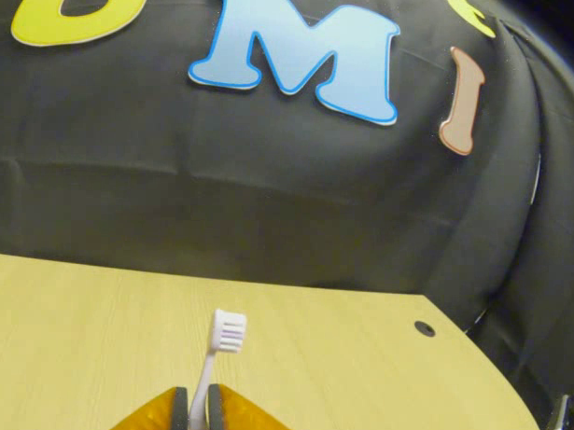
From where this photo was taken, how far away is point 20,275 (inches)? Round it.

13 inches

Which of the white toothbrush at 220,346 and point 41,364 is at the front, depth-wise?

The white toothbrush at 220,346

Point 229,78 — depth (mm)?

466 millimeters

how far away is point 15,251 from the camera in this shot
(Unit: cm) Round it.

40 centimeters

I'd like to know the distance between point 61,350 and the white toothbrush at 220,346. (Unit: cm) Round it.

26 centimeters

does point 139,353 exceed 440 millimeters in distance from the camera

No

